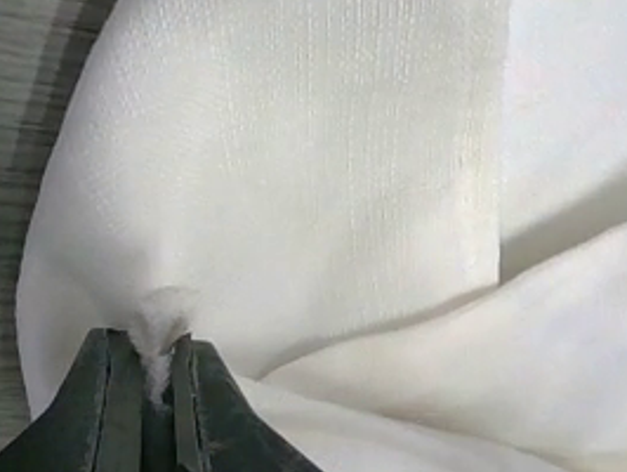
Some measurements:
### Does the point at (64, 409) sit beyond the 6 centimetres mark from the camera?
Yes

